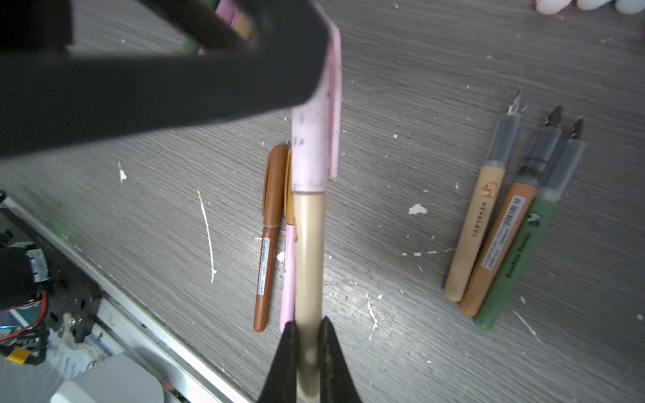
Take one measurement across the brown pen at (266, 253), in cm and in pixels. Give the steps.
Physical size: about 13.7 cm
Opposite edges: (259, 332), (278, 145)
Size in pixels = sqrt((278 - 259)^2 + (332 - 145)^2) = 188 px
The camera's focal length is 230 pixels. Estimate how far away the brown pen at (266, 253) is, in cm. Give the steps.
Distance = focal length * physical size / size in pixels = 230 * 13.7 / 188 = 16.8 cm
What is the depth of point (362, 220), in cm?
16.2
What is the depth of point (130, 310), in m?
0.230
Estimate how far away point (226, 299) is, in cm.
19.8
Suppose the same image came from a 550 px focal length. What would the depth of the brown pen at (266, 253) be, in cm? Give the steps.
Distance = focal length * physical size / size in pixels = 550 * 13.7 / 188 = 40.1 cm
